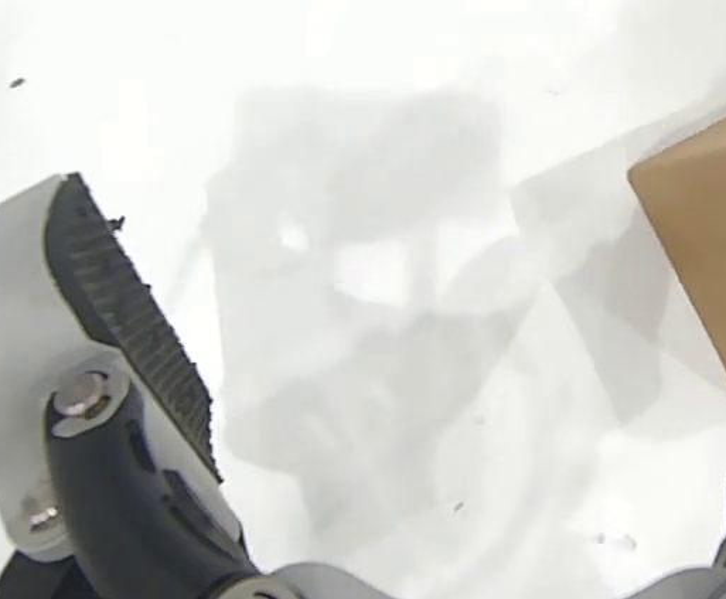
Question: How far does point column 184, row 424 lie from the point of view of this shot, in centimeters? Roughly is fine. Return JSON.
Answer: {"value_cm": 9}

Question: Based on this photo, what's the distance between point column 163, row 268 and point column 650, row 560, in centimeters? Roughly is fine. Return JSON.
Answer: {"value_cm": 15}

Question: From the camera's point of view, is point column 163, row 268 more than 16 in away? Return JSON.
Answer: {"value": false}

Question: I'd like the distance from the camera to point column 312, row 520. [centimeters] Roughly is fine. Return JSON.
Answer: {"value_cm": 19}

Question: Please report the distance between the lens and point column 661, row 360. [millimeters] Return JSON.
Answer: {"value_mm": 188}

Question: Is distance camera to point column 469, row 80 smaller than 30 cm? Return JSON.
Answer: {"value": true}

